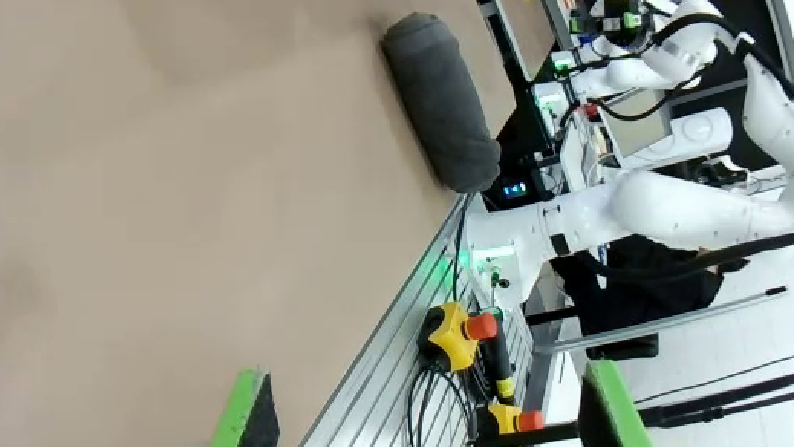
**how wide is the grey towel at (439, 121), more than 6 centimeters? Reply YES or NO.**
YES.

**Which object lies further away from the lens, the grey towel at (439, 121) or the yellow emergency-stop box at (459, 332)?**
The yellow emergency-stop box.

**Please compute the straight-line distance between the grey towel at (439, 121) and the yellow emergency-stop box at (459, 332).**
33.9 centimeters.

